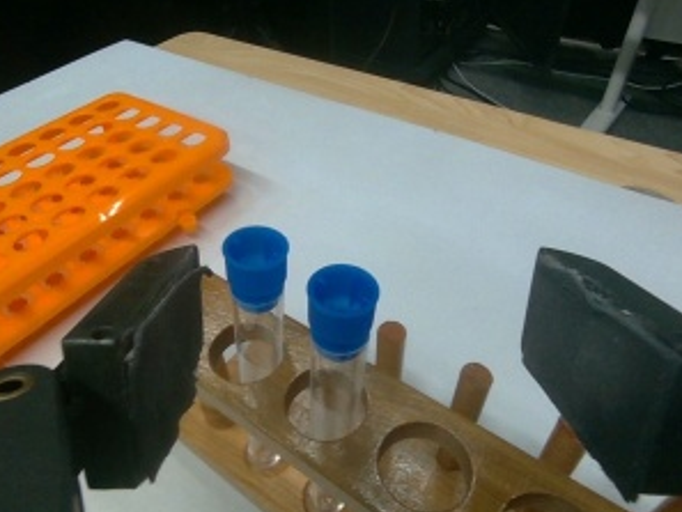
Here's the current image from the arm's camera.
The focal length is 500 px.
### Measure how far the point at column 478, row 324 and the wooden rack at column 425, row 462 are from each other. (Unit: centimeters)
14.3 centimeters.

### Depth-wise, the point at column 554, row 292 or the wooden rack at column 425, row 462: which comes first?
The point at column 554, row 292.

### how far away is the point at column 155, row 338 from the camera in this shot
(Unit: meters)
0.071 meters.

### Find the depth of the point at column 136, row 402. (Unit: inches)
2.6 inches.

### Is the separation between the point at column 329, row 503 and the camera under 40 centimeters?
Yes.

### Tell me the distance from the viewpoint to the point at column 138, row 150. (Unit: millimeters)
312 millimeters.

